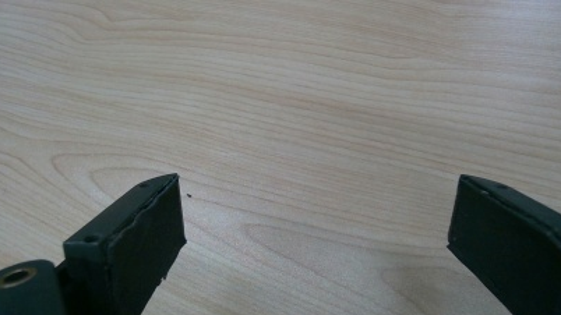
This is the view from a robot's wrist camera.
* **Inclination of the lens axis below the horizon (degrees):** 56
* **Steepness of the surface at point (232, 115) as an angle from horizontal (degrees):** 0
